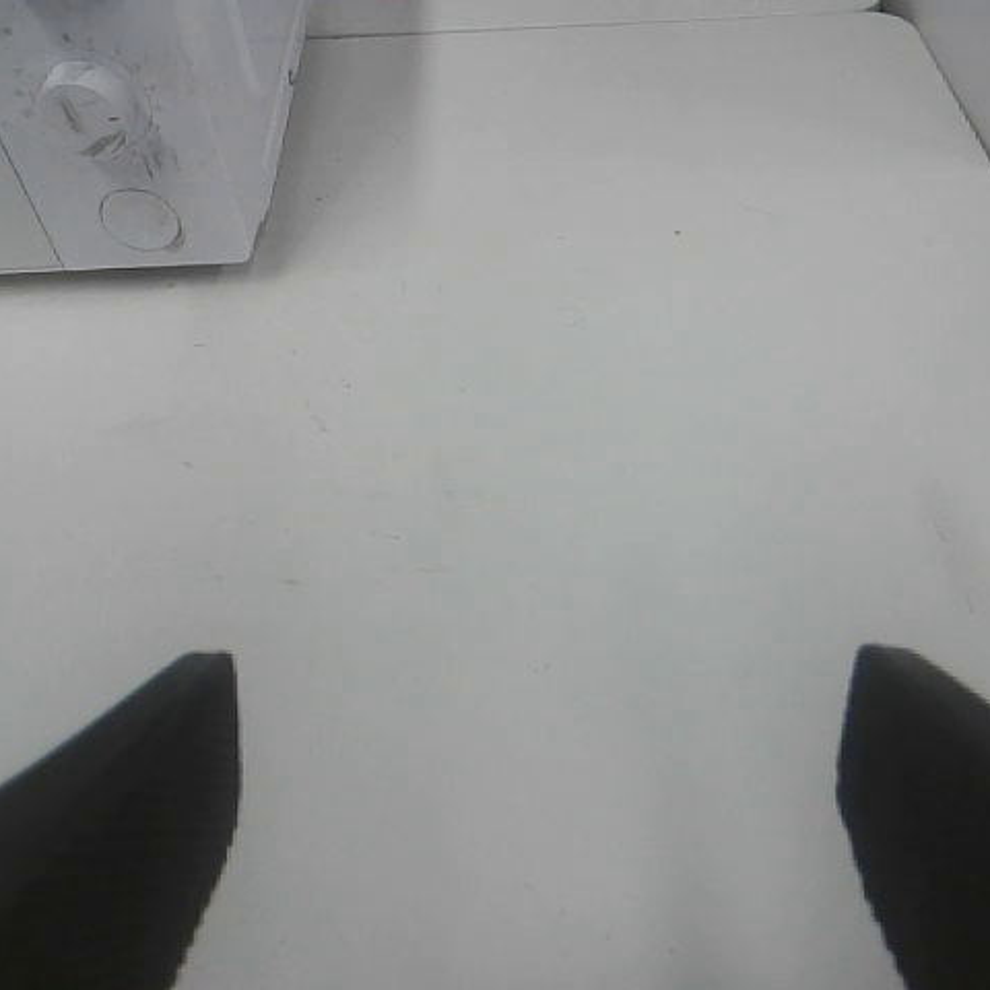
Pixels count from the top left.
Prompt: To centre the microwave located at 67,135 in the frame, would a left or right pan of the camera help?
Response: left

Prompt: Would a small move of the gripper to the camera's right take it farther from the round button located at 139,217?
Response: yes

